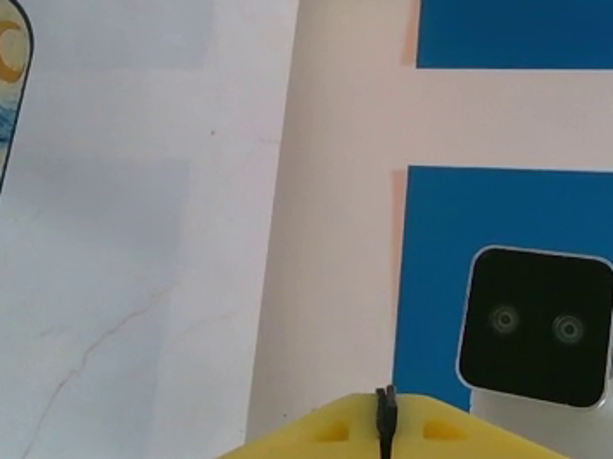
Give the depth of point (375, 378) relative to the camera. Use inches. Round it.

Point (375, 378) sits about 27 inches away.

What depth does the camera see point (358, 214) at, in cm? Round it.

71 centimeters from the camera.

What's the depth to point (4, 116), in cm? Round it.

Its depth is about 22 centimeters.

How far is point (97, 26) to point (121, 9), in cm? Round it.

Around 3 centimeters.

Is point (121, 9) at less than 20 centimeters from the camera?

No

